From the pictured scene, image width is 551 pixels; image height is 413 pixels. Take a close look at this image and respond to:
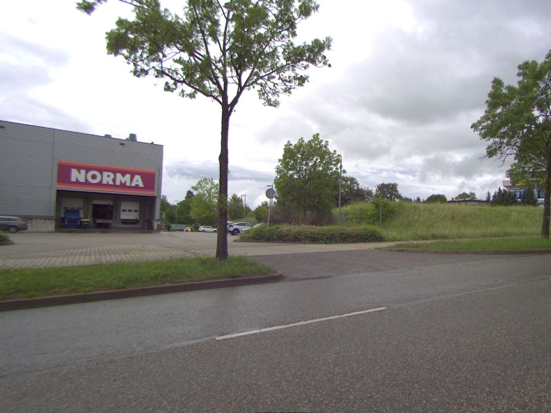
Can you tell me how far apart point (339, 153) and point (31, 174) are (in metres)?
40.7

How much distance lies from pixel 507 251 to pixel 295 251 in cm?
917

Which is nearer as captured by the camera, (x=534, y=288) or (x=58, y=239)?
(x=534, y=288)

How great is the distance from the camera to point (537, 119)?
52.9ft

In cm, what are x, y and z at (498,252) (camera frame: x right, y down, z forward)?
(924, 182, 1368)

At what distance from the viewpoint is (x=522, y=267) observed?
381 inches

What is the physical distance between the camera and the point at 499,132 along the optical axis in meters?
21.4

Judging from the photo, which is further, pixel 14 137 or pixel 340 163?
pixel 14 137

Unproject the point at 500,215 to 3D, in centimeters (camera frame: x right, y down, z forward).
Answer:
(2074, 79, 3042)

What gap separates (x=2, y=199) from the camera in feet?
139

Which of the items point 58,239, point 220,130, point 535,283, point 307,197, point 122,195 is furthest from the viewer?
point 122,195

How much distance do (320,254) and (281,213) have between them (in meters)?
11.0

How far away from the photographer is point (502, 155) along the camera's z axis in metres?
21.4

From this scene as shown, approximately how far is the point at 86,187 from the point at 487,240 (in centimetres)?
4762

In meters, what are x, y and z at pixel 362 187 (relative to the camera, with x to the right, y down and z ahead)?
(17.21, -3.59, 66.11)

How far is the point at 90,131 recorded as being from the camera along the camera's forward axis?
47.3 meters

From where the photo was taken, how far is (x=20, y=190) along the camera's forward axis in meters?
43.3

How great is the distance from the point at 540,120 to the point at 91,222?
178ft

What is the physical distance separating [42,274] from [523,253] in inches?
639

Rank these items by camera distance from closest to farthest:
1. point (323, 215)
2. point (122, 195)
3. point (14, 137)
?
point (323, 215)
point (14, 137)
point (122, 195)

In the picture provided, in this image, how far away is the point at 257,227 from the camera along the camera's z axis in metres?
19.5

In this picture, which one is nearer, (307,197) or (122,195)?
(307,197)

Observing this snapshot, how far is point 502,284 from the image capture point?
729 centimetres
